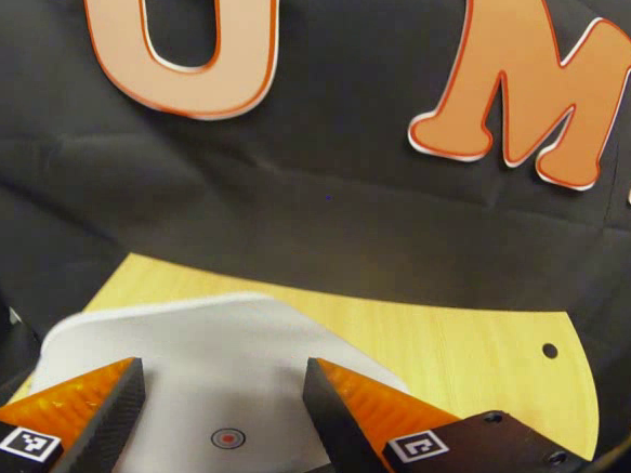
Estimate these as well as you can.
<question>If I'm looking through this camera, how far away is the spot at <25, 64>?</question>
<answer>28.4 centimetres.</answer>
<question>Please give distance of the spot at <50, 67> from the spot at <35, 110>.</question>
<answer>8.2 centimetres.</answer>
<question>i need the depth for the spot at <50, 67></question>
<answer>29.8 centimetres.</answer>
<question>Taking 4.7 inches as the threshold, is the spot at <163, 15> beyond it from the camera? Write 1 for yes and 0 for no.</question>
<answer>1</answer>
